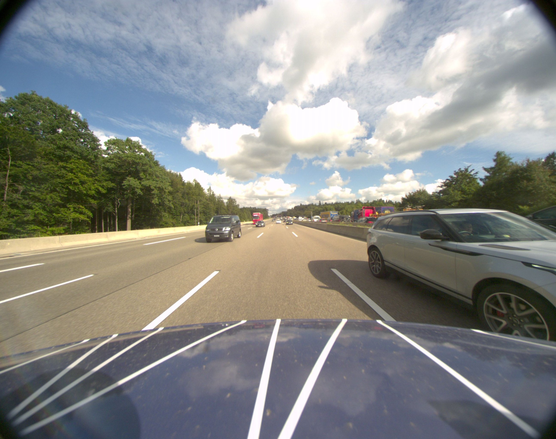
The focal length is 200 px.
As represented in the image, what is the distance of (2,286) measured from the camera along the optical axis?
5.58 m

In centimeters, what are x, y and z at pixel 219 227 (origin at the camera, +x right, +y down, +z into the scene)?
(-423, 44, 1375)

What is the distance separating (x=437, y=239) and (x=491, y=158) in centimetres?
6059

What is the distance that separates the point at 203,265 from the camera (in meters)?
7.46

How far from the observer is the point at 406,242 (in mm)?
4344

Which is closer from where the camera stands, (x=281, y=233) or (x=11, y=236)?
(x=281, y=233)

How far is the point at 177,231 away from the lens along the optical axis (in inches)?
1079

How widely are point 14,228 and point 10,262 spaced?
30.1 meters

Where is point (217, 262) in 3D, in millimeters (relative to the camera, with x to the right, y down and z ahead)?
(-2458, 1652, 7845)

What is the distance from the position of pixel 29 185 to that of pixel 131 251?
34.4 m

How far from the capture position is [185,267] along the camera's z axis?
23.5ft

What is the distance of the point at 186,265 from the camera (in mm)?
7570

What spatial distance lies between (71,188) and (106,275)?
40715 mm

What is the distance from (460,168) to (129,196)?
72.5 meters

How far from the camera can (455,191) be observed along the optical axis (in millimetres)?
40046

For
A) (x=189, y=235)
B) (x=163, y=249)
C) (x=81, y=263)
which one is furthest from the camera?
(x=189, y=235)

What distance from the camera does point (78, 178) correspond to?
35745mm

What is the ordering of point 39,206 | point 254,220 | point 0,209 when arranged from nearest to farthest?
1. point 0,209
2. point 39,206
3. point 254,220

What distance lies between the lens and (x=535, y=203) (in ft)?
91.1

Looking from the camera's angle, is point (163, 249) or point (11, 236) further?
point (11, 236)

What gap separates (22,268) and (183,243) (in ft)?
25.4

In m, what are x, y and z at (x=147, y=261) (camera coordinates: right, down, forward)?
(-5.73, 1.73, 8.49)
